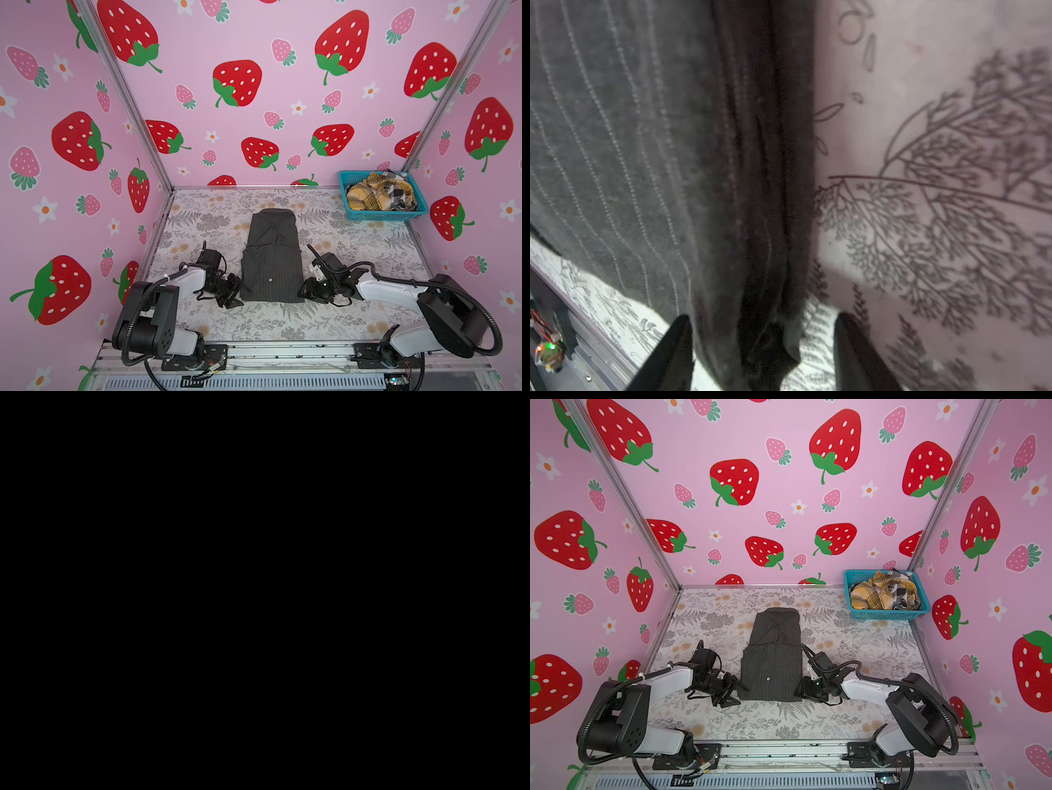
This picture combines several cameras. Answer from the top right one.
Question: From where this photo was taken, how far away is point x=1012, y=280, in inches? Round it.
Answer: About 3 inches.

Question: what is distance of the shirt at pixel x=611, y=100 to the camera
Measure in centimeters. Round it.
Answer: It's roughly 6 centimeters from the lens.

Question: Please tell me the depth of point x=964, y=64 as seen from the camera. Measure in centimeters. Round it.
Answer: About 6 centimeters from the camera.

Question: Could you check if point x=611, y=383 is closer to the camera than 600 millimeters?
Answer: Yes.

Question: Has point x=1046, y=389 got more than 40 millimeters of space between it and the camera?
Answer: Yes.

